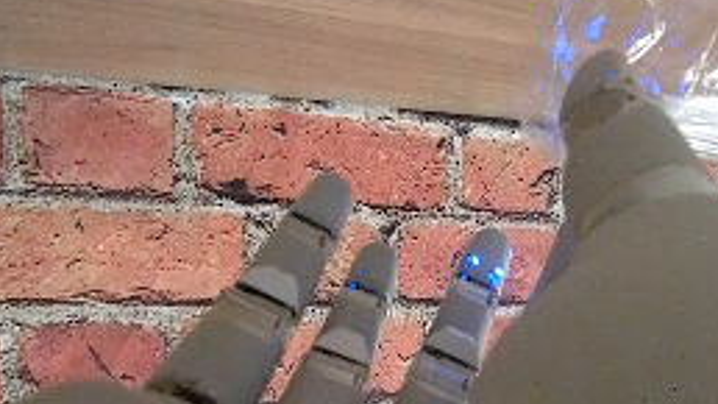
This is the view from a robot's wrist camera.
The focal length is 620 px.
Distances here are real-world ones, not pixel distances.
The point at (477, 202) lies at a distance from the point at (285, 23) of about 24 cm.
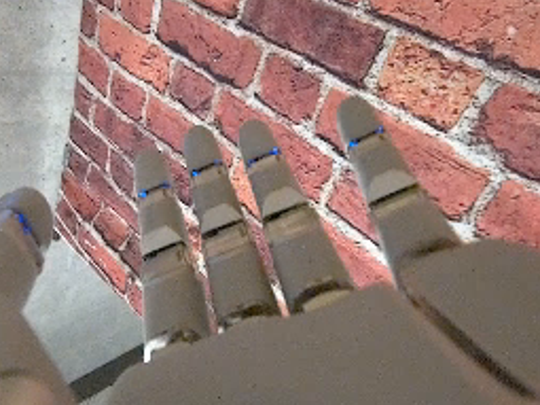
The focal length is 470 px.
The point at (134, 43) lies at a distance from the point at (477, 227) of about 54 cm.
